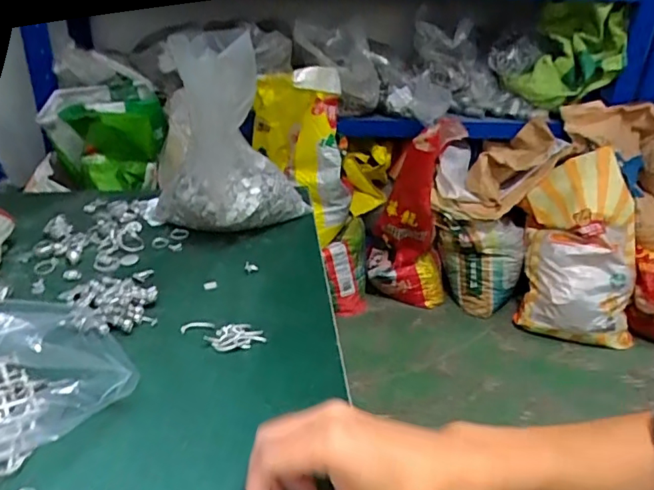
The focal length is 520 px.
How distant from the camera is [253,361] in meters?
0.448

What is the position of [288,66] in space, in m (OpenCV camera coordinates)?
(-0.118, -0.540, 1.585)

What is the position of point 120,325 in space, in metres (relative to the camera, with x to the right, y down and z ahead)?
(-0.185, 0.072, 0.470)

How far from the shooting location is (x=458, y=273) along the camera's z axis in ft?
6.063

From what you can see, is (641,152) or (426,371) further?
(641,152)

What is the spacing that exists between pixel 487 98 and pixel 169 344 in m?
1.683

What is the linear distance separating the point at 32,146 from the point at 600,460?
2.199m

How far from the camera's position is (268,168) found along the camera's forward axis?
0.633m

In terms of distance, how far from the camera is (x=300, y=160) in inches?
61.97

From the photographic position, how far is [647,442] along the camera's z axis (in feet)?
1.083

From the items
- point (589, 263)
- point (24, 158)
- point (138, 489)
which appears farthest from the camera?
point (24, 158)

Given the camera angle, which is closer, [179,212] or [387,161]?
[179,212]

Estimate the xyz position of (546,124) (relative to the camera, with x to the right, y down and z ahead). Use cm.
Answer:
(78.2, -43.1, 186.5)

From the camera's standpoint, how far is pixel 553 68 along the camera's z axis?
6.173 feet

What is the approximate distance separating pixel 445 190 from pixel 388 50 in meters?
0.518

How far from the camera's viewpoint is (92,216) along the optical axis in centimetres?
65.5

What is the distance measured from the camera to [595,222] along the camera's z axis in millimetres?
1629

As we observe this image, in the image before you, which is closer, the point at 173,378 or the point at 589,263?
the point at 173,378

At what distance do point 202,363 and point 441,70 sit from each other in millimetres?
1594

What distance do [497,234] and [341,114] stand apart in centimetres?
66.5

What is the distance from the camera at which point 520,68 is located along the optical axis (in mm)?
1864

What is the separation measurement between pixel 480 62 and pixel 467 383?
1.066 metres

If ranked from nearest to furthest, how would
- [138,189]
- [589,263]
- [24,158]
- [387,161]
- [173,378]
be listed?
[173,378] → [138,189] → [589,263] → [387,161] → [24,158]
